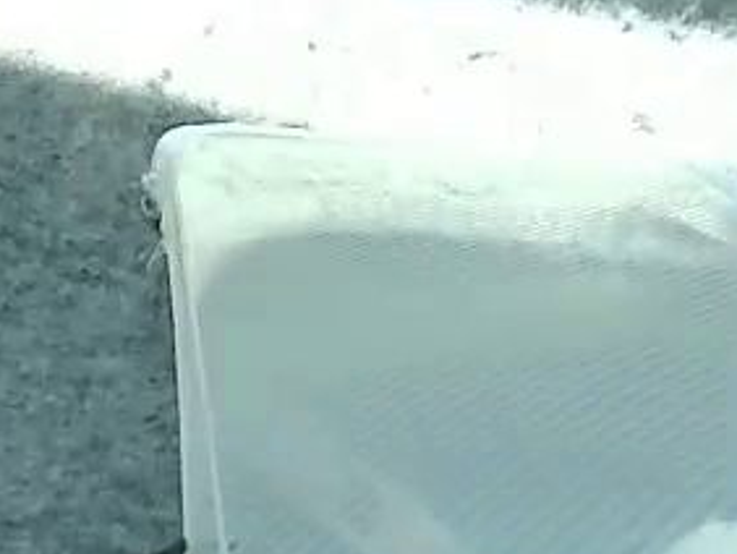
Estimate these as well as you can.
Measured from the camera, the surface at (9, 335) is 26.2 cm away.
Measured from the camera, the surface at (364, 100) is 28.5 cm away.
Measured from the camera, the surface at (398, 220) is 26.4 cm away.
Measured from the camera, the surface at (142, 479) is 26.2 cm away.
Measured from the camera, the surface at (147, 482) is 26.2 cm away.
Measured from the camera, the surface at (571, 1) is 29.8 cm away.
